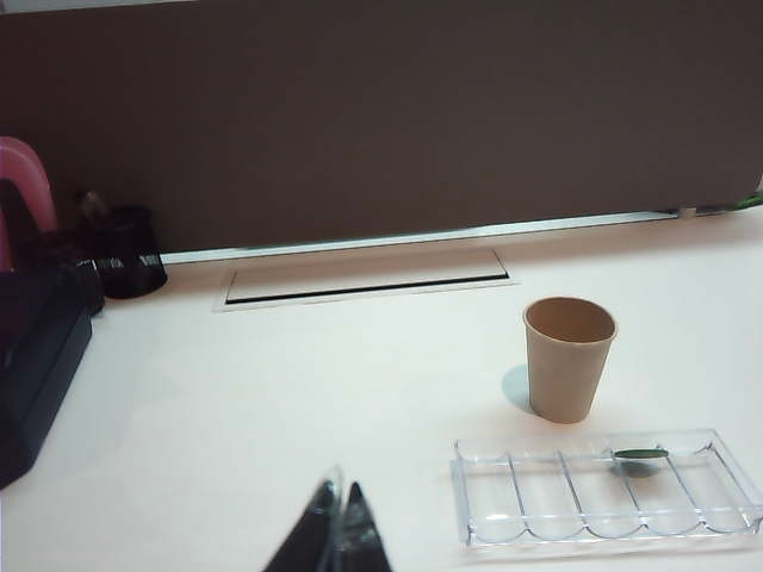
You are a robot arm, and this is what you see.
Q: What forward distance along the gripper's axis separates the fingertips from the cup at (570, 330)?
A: 35.1 centimeters
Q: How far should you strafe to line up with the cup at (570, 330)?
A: Right 16.9 centimeters
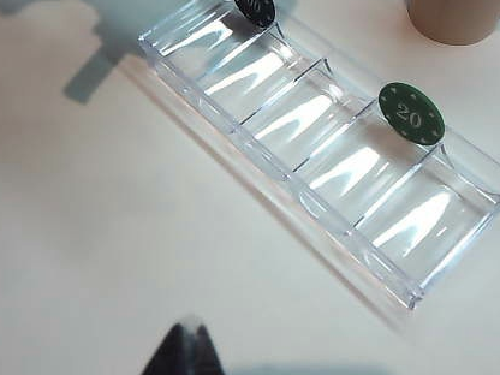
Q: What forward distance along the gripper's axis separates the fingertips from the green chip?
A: 17.8 centimeters
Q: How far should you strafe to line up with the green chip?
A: Right 9.1 centimeters
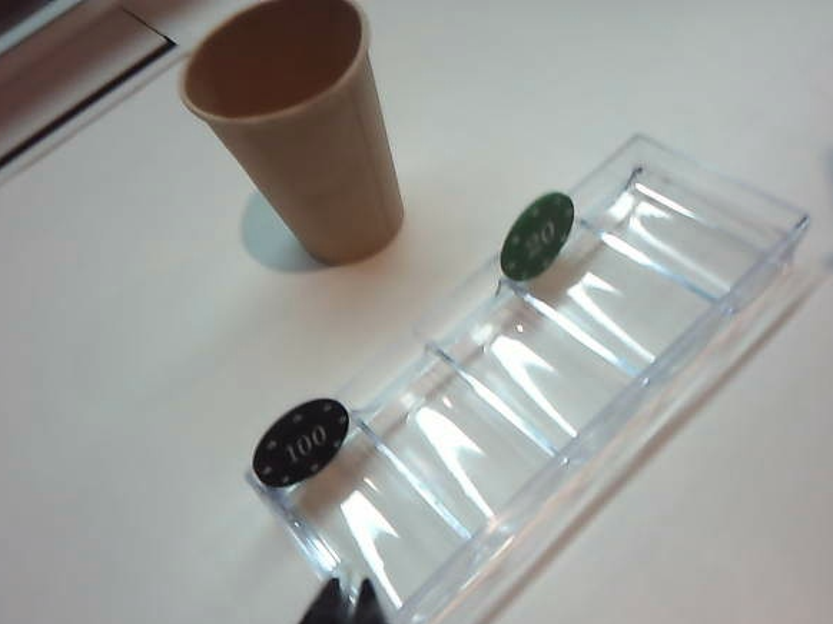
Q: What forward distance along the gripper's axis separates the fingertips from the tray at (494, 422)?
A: 13.2 centimeters
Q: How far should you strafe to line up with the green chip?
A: Right 5.7 centimeters
